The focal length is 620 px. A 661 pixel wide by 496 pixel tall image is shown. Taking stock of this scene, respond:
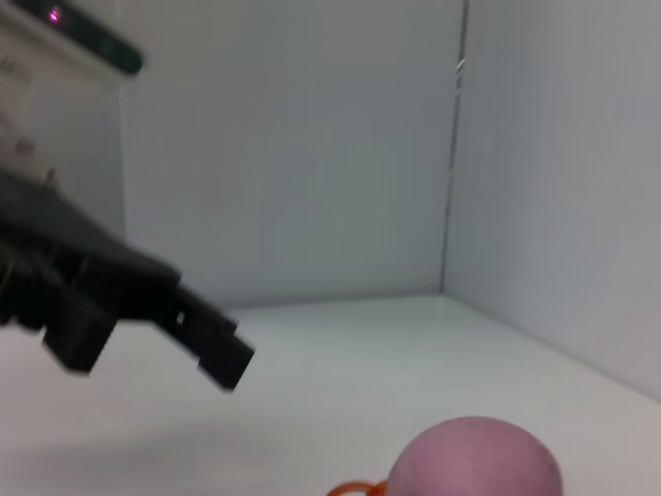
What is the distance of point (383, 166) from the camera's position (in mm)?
779

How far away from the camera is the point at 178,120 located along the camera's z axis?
2.267 feet

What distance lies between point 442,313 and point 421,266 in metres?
0.10

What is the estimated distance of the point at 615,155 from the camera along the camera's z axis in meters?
0.56

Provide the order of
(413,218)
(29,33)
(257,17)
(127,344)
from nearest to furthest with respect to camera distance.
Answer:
1. (29,33)
2. (127,344)
3. (257,17)
4. (413,218)

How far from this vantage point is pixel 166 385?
513 millimetres

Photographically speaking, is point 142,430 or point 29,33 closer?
point 29,33

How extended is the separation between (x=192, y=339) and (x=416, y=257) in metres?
0.55

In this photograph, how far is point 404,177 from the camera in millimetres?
791

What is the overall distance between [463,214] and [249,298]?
0.29m

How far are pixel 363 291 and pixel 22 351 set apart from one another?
0.40 m

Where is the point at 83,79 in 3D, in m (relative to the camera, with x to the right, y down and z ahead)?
(-0.148, -0.099, 0.366)

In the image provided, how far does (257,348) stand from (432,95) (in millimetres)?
391

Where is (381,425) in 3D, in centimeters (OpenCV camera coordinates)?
(3.2, 12.8, 45.6)

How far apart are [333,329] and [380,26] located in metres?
0.36

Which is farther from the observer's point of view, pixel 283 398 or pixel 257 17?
pixel 257 17

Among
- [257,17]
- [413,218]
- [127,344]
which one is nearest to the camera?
[127,344]

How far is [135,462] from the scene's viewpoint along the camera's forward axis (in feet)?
1.30

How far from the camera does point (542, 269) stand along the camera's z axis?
0.65 meters

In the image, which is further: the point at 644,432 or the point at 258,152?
the point at 258,152

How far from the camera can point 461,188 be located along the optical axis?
0.80 m

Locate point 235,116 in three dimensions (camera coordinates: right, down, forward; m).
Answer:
(-0.115, -0.151, 0.709)

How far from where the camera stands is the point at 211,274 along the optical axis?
0.73 meters
